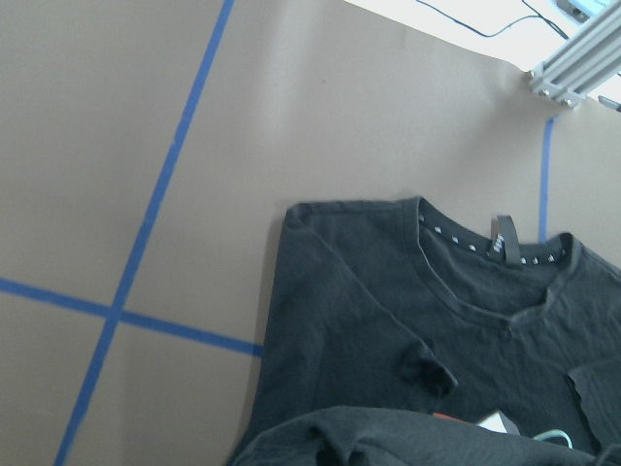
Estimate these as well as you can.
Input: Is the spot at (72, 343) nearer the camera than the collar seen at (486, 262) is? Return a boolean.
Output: true
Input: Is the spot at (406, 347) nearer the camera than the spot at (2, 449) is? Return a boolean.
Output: false
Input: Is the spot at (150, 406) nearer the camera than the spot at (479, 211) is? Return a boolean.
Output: true
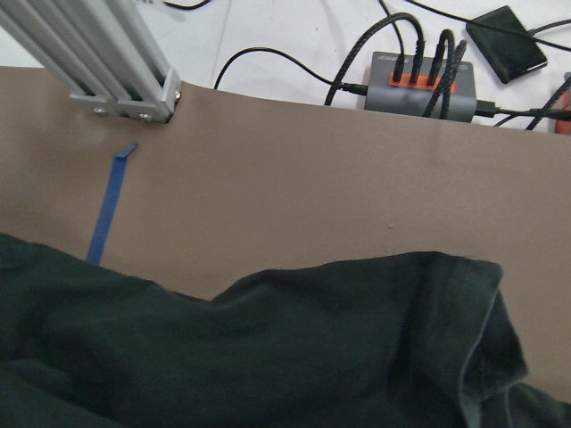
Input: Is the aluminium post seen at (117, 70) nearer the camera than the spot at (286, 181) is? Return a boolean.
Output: true
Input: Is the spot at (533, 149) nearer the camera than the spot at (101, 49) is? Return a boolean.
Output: false
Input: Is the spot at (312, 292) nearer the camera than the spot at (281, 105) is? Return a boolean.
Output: true
